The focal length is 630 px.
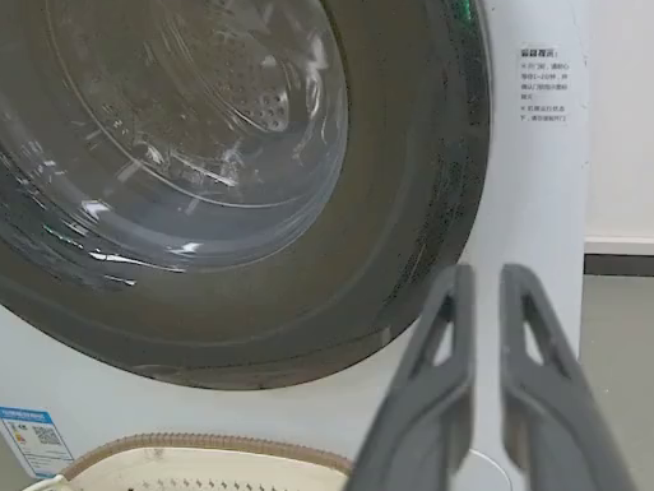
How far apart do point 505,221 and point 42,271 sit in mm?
374

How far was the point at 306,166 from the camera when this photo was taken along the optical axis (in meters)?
0.51

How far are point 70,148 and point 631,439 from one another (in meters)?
0.65

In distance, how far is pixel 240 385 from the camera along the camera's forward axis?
54.7 cm

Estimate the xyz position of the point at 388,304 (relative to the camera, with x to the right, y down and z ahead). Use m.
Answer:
(0.045, 0.043, 0.453)

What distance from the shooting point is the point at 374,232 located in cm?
43.8

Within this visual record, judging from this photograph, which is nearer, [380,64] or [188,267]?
[380,64]

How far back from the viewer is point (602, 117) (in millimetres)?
833

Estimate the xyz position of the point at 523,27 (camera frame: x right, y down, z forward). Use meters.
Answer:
(0.115, -0.130, 0.354)

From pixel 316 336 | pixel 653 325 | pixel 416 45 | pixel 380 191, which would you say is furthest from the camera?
pixel 653 325

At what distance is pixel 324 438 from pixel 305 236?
0.21 metres

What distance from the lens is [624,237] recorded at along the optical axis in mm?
916

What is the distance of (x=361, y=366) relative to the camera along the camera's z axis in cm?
53.1

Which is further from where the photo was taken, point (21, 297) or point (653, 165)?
point (653, 165)

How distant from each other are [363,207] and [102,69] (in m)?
0.25

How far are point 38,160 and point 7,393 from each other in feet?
0.91

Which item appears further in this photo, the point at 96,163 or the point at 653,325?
the point at 653,325

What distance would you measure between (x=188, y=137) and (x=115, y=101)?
6.3 cm

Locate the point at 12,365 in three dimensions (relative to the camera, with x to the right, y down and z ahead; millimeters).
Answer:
(-298, 117, 681)

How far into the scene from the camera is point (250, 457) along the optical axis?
1.957 feet

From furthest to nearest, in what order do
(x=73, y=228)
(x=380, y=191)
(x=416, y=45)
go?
(x=73, y=228) > (x=380, y=191) > (x=416, y=45)

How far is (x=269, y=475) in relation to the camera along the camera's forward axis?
1.946ft

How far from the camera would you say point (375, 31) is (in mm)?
373
